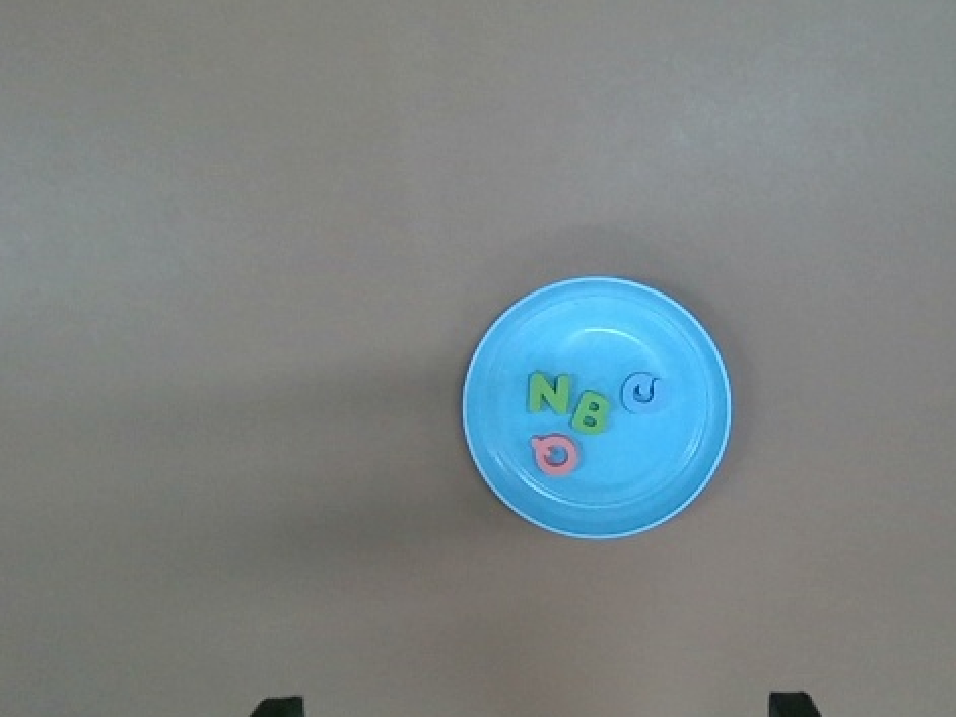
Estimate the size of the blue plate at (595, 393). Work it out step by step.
Physical size: about 19.7 cm
Edge pixels: (463, 408), (729, 408)
Size in pixels = 729 - 463 = 266 px
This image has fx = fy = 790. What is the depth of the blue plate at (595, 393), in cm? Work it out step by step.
Depth = focal length * physical size / size in pixels = 790 * 19.7 / 266 = 58.5 cm
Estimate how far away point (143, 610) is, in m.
0.654
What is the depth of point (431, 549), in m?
0.635
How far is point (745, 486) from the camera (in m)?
0.617
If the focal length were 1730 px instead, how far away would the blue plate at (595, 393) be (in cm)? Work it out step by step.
Depth = focal length * physical size / size in pixels = 1730 * 19.7 / 266 = 128.1 cm
